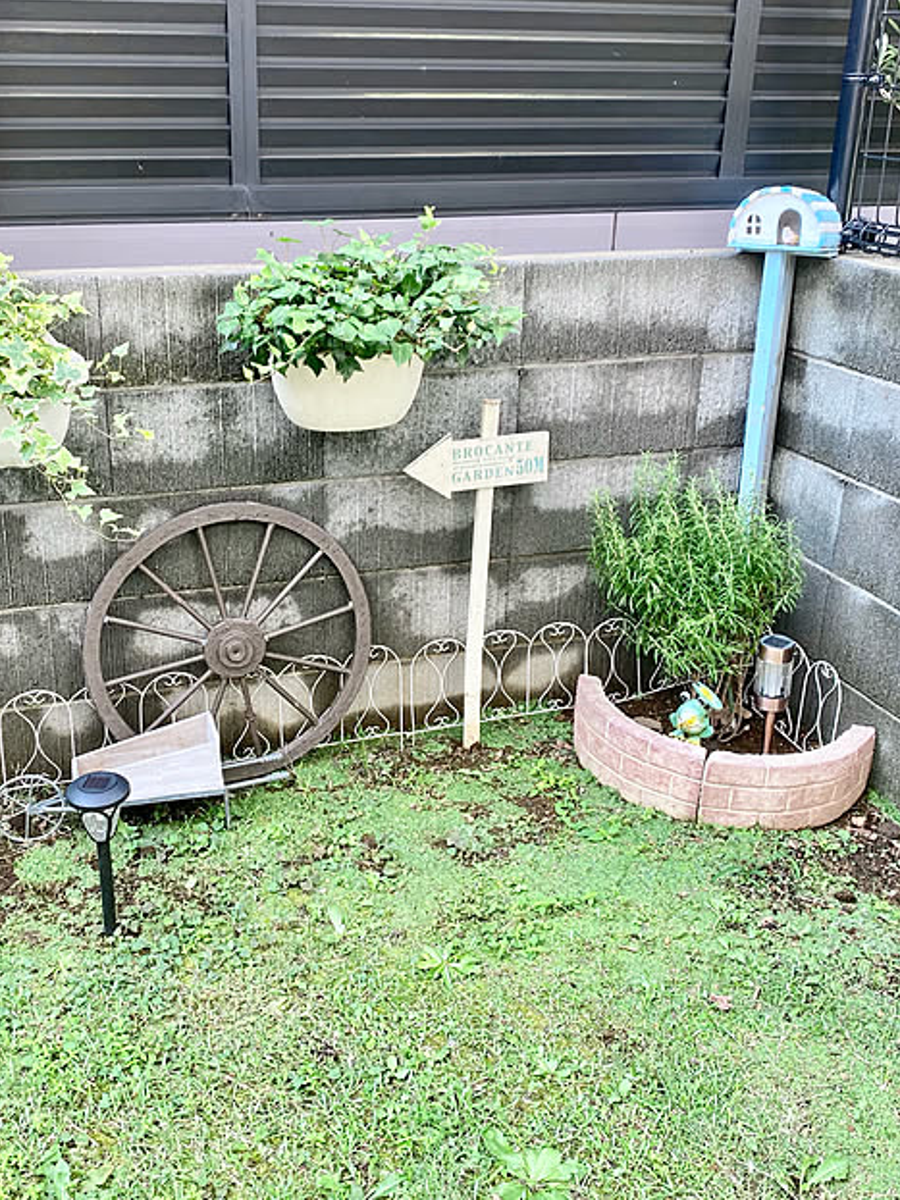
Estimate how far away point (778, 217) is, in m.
3.924
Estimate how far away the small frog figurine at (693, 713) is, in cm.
388.9
